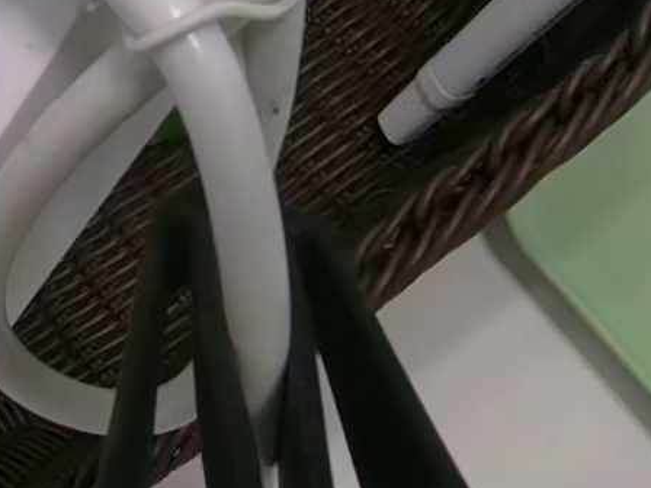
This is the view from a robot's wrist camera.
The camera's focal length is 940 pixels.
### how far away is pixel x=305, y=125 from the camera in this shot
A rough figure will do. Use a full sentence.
Seen from the camera, pixel x=305, y=125 lies at a depth of 34 centimetres.

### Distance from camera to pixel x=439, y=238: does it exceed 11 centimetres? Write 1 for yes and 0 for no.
1

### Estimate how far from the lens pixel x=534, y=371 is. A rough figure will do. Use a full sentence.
Judging by eye, pixel x=534, y=371 is 32 centimetres from the camera.

